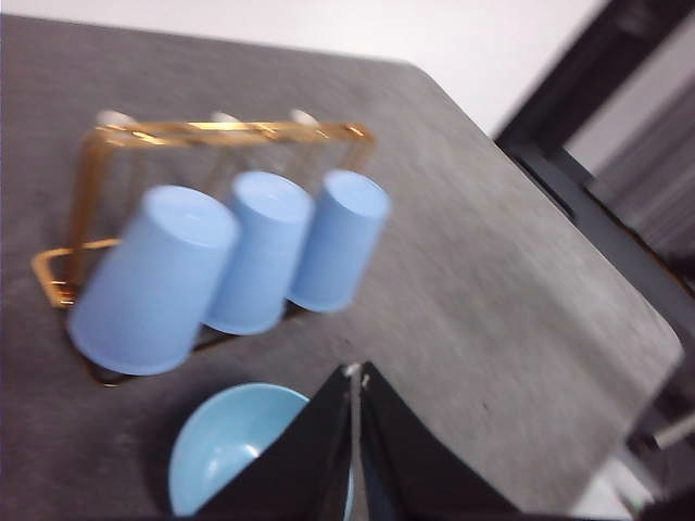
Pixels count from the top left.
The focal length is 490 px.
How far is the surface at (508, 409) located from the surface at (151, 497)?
The estimated distance from the surface at (151, 497) to the surface at (508, 409) is 37.2cm.
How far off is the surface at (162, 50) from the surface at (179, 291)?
The surface at (179, 291) and the surface at (162, 50) are 51.3cm apart.
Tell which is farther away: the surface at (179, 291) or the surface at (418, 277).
In this photo, of the surface at (179, 291) and the surface at (418, 277), the more distant one is the surface at (418, 277).
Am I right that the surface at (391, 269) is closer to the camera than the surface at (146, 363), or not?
no
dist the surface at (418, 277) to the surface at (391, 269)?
A straight line from the surface at (418, 277) to the surface at (391, 269) would be 4.0cm long.
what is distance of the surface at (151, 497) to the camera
In camera coordinates, the surface at (151, 497) has a depth of 33.1cm.
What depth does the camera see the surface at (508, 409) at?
The surface at (508, 409) has a depth from the camera of 54.5cm.
